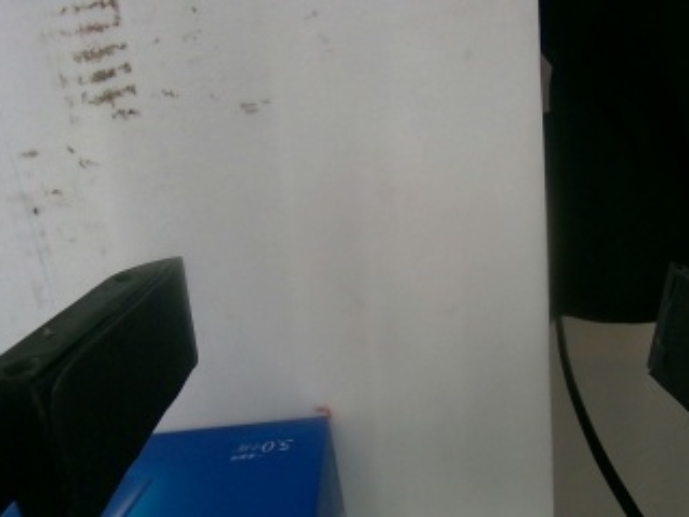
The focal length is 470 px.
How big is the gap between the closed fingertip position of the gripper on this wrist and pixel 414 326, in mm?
175

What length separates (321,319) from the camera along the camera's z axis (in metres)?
0.284

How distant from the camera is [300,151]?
265 millimetres

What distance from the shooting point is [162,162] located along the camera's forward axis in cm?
26.9

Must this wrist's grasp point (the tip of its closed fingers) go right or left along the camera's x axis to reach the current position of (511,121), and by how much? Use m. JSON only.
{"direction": "right", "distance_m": 0.077}

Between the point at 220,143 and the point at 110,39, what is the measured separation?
0.077 meters

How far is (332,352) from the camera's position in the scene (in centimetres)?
28.8

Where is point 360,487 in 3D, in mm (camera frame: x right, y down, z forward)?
(11, 151, 306)

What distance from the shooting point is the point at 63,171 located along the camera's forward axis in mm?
272

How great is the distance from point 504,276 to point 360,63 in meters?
0.147

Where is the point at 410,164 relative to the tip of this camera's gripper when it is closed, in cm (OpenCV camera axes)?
(2.0, -6.1, 15.2)

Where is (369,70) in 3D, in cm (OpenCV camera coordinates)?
(1.4, -10.3, 25.5)

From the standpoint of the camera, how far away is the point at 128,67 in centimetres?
26.0

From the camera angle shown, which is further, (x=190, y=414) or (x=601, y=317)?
(x=601, y=317)

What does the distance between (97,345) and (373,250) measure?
21.5 cm

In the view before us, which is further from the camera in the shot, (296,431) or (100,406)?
(296,431)

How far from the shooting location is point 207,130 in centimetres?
26.5

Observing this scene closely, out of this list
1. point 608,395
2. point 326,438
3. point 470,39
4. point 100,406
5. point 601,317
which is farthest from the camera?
point 608,395

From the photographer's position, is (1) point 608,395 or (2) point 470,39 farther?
(1) point 608,395

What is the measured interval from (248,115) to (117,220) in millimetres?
98

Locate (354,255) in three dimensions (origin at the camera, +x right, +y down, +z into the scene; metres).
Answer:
(0.006, -0.002, 0.276)

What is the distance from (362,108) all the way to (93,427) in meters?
0.225

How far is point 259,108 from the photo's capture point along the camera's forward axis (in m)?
0.261

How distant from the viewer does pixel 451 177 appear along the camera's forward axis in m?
0.265

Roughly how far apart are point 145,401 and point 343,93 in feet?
0.706

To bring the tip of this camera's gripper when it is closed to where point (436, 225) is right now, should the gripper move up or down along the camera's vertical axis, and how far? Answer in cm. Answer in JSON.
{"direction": "up", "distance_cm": 2.7}

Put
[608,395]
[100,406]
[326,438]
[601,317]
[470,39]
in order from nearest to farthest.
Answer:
[100,406]
[470,39]
[326,438]
[601,317]
[608,395]
